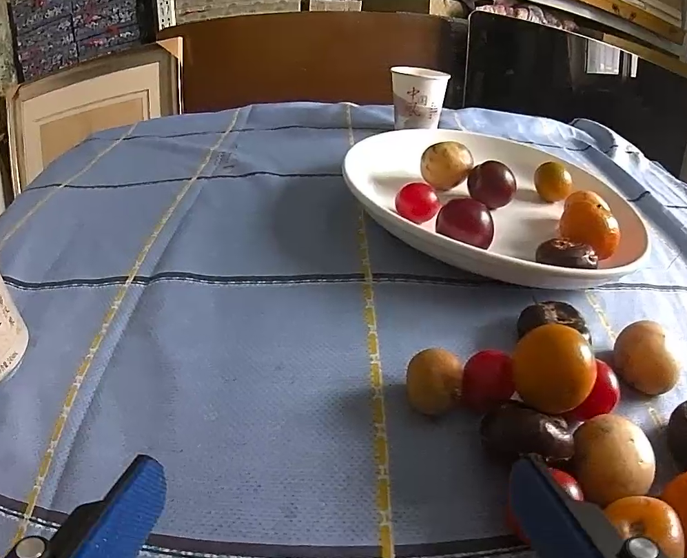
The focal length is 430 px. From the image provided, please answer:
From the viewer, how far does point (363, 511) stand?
14.7 cm

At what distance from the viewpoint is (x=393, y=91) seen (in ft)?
1.628

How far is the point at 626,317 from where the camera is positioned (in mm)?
249

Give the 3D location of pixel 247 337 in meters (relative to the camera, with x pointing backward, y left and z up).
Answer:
(-0.221, 0.051, -0.031)

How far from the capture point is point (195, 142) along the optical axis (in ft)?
1.607

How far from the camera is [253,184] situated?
0.380 metres

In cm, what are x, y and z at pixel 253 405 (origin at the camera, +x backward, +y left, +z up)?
(-18.7, 4.2, -5.8)

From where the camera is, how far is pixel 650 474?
131 millimetres

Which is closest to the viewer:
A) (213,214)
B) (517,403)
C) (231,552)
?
(231,552)

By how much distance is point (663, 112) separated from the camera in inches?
45.80

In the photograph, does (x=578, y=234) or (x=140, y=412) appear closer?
(x=140, y=412)

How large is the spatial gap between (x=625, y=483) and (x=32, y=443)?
0.898 ft

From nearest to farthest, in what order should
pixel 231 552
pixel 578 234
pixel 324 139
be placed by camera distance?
pixel 231 552 → pixel 578 234 → pixel 324 139

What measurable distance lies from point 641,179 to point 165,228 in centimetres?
59.3

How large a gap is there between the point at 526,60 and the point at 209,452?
1384mm

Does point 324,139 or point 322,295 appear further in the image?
point 324,139

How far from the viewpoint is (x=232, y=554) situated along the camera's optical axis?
0.129 metres

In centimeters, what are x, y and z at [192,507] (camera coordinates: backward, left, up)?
(-14.4, 6.1, -9.0)

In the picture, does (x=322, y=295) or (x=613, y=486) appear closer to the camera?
(x=613, y=486)

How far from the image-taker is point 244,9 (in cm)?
112.3

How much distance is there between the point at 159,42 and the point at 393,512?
1.376m

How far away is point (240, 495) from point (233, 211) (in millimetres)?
239

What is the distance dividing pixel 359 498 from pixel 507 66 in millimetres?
1343
